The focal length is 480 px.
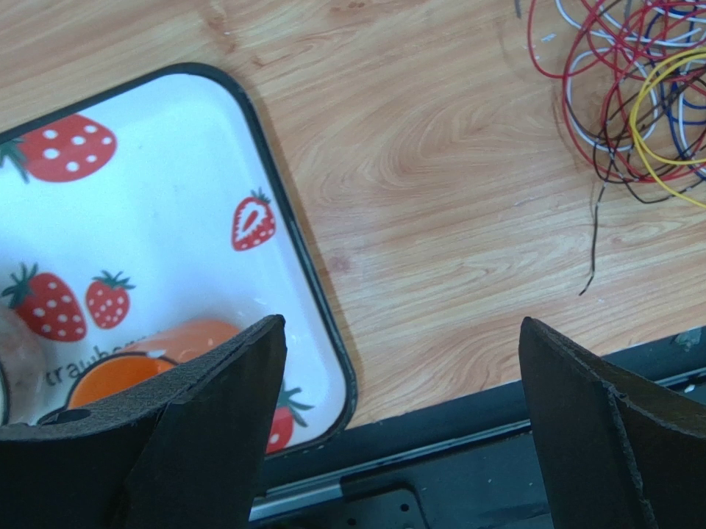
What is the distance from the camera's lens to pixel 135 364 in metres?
0.260

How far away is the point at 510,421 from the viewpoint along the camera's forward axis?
0.330 metres

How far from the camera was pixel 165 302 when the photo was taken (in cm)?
34.8

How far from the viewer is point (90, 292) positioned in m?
0.355

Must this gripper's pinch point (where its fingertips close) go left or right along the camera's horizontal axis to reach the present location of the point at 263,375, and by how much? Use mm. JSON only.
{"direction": "left", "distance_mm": 39}

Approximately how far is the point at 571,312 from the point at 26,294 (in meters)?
0.382

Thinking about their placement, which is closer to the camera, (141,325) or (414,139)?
(414,139)

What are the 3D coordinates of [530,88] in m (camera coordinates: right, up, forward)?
(0.114, 0.112, 0.294)

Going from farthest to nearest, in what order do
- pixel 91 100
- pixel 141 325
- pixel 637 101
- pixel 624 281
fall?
pixel 141 325, pixel 91 100, pixel 624 281, pixel 637 101

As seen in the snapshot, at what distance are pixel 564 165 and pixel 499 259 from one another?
0.242 ft

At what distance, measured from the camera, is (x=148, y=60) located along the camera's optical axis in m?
0.329

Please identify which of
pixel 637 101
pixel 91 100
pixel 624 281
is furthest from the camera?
pixel 91 100

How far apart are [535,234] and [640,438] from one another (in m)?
0.254

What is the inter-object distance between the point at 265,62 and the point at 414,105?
101mm

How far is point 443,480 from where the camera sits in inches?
13.32

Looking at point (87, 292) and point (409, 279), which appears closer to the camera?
point (409, 279)

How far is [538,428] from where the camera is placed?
0.397ft

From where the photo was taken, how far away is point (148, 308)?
13.77 inches

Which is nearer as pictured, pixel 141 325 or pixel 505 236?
pixel 505 236

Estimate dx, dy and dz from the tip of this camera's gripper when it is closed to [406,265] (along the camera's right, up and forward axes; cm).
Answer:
(2.1, 2.0, 17.4)

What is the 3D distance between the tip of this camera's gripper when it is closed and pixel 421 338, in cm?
18.5

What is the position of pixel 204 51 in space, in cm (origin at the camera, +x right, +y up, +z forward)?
(-9.6, 13.9, 32.3)

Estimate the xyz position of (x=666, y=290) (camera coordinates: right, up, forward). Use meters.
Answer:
(0.210, -0.017, 0.297)

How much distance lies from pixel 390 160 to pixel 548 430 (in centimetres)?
23.1

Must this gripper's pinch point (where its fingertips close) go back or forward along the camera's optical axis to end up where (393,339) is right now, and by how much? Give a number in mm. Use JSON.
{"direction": "forward", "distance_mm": 182}

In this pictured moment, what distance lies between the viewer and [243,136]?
0.317m

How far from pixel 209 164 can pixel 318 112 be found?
0.264 ft
